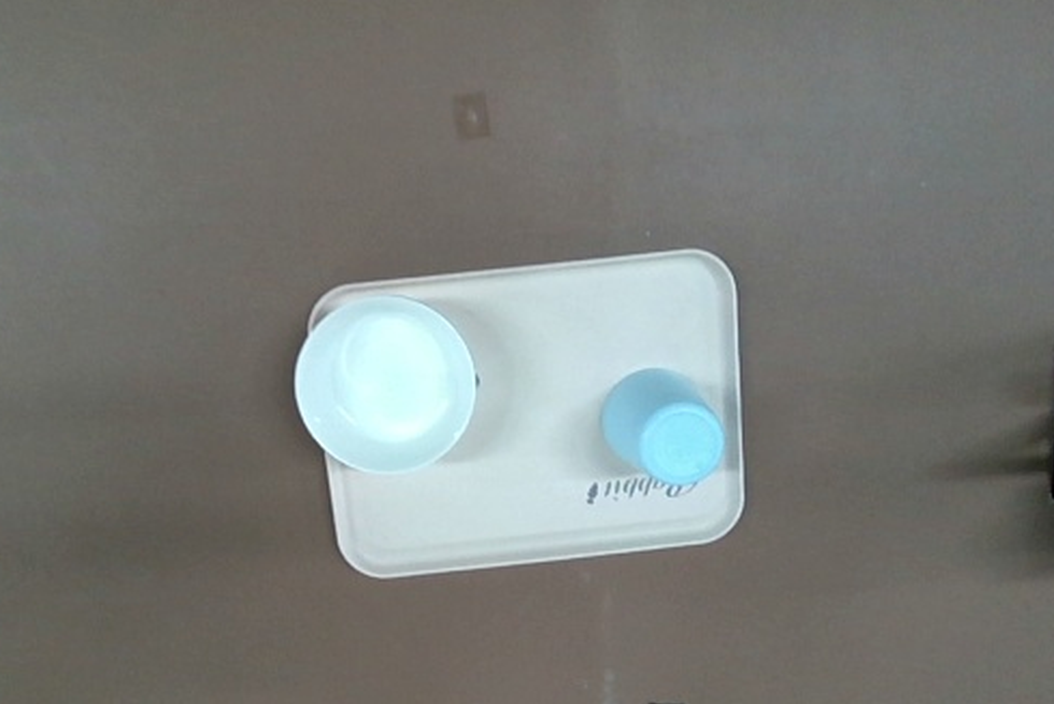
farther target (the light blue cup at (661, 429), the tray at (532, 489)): tray
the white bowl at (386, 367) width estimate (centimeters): 12.0
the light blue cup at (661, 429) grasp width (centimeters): 6.1
